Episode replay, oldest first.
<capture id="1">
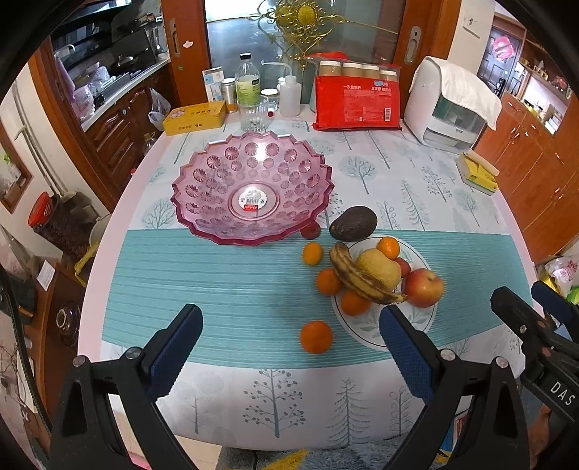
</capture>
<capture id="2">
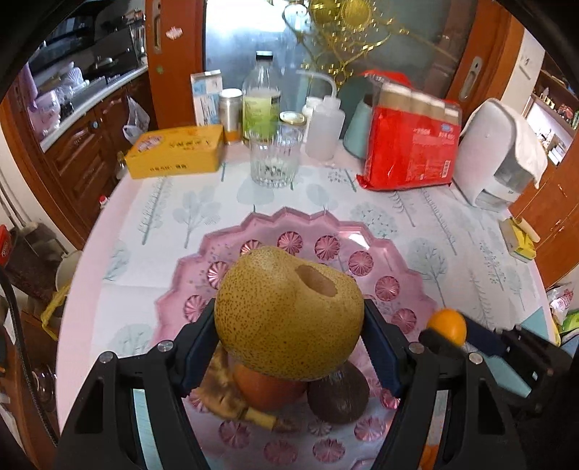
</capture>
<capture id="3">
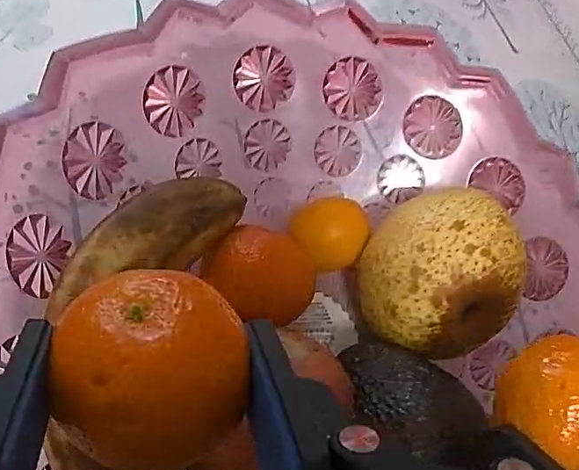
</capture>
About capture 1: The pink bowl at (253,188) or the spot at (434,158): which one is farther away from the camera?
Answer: spot at (434,158)
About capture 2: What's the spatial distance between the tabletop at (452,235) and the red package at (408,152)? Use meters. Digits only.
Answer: 0.19
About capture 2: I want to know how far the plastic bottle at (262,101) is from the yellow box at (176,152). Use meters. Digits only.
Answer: 0.17
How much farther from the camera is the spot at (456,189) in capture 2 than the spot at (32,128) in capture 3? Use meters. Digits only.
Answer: 0.30
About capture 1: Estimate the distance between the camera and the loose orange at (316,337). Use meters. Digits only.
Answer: 0.27
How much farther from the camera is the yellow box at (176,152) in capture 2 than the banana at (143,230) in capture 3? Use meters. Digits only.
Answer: 0.15
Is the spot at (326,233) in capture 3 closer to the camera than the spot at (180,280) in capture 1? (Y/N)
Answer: Y
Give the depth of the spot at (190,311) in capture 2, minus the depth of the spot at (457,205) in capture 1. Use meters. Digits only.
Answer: -0.26
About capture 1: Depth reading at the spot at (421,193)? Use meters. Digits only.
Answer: 0.45
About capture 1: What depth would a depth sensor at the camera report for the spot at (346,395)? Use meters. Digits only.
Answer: 0.25
